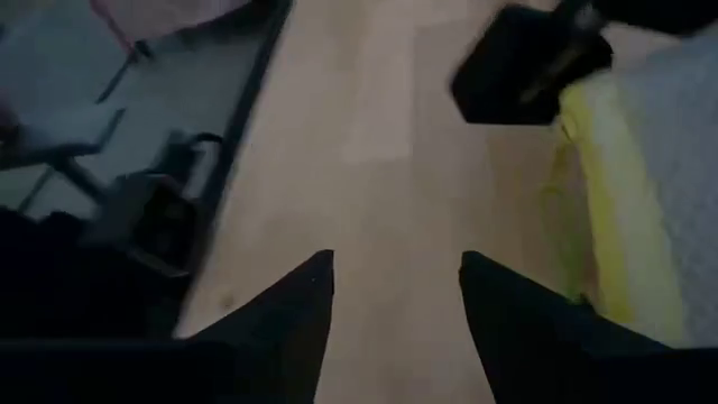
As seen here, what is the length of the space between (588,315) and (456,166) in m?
0.141

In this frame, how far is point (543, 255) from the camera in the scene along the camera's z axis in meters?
0.161

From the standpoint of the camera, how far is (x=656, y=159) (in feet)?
0.305

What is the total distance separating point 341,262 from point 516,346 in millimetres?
121

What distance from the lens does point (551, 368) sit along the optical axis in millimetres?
62

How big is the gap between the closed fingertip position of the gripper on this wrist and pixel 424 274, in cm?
6.7

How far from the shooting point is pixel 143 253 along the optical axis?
0.170 m

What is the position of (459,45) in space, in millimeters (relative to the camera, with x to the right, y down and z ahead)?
(71, -113, 260)

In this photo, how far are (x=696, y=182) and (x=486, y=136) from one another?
0.123m

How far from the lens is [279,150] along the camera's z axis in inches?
9.75

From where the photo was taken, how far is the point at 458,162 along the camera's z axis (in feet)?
0.664

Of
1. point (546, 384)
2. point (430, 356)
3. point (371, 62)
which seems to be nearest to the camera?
point (546, 384)

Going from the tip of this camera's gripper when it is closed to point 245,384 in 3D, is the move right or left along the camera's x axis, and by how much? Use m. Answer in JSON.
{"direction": "left", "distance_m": 0.025}

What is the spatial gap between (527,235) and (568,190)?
32mm

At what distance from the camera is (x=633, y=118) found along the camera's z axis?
0.097 metres

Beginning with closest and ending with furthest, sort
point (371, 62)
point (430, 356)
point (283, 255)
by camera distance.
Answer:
point (430, 356)
point (283, 255)
point (371, 62)

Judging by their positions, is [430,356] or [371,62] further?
[371,62]

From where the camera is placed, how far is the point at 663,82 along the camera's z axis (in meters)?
0.097

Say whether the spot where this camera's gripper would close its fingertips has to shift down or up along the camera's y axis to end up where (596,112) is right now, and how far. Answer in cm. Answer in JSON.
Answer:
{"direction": "up", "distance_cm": 4.4}

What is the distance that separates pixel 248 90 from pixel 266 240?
0.150 meters

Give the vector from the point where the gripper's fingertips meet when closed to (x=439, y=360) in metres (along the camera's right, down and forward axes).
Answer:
(0.022, 0.046, 0.040)

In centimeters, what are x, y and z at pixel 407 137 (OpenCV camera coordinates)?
(2.9, -4.0, 22.3)

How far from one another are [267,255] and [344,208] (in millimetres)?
50

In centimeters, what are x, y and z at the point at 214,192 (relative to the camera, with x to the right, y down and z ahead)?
(-9.6, -0.7, 23.9)

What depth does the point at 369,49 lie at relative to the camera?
0.284 metres

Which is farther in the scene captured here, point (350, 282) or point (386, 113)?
point (386, 113)
